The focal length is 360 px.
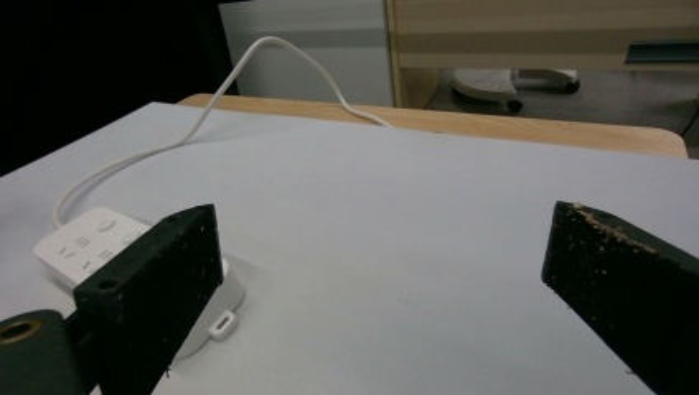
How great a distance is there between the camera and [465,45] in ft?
4.297

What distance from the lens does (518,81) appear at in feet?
6.361

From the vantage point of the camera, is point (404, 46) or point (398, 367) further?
point (404, 46)

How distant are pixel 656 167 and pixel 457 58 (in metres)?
1.158

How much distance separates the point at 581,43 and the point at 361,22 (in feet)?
2.498

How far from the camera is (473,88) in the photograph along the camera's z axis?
173.9cm

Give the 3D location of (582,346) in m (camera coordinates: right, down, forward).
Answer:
(0.132, 0.085, 0.202)

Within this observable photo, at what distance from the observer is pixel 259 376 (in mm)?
219

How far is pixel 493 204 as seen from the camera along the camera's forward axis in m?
0.307

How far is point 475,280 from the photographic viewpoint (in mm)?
249

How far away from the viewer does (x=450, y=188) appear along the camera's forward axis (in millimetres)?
334

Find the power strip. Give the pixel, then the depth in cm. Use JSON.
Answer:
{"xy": [94, 239], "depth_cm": 30.8}

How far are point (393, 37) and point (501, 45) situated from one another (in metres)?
0.395

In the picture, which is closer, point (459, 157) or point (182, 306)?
point (182, 306)

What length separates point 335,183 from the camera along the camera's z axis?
1.219 feet

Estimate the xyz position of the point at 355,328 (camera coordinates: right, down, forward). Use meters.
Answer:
(0.004, 0.086, 0.235)

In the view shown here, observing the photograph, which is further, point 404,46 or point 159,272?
point 404,46

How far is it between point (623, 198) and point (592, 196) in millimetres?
22
